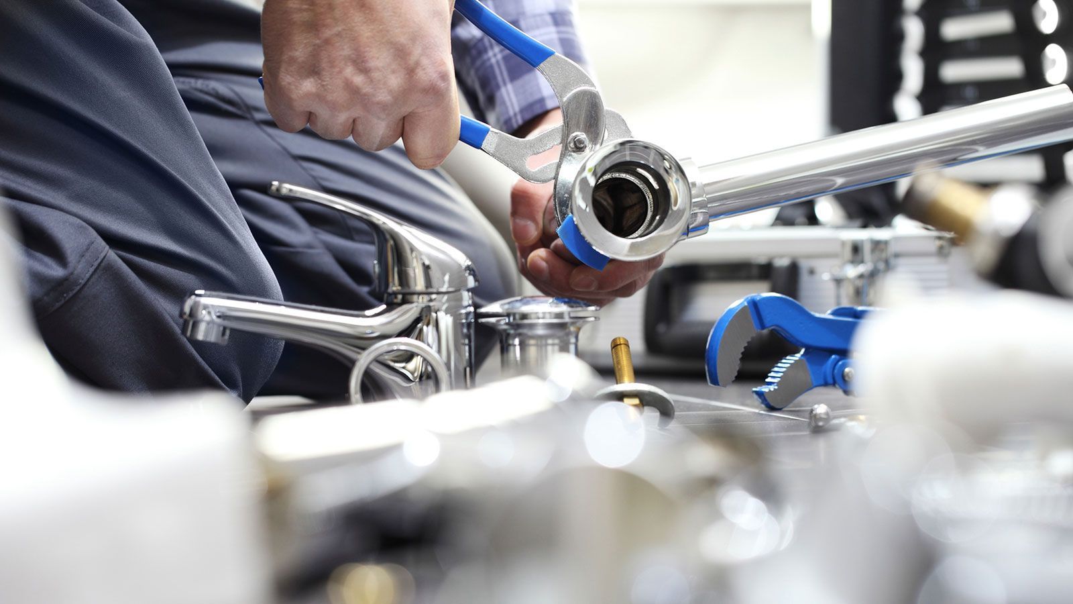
(1) If I'm looking through this camera, how far away is pixel column 59, row 519?
Solution: 437 mm
(2) How far into the scene is the faucet spout, counting from the camera?
Solution: 772 mm
(3) Where along the depth axis is the wrench serrated jaw at column 729, row 344, counting from the camera?
Solution: 835 mm
(4) From where this photo was taken, how far away is the brass bolt?
Solution: 817 mm
(5) What's the depth to the chrome faucet?
Solution: 813 mm
(6) please estimate depth for pixel column 772, row 179
Solution: 762 mm
